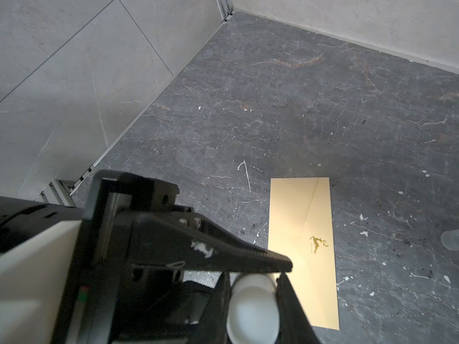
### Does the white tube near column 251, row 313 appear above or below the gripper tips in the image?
below

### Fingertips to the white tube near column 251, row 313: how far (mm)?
17

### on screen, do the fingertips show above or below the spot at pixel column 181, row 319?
above

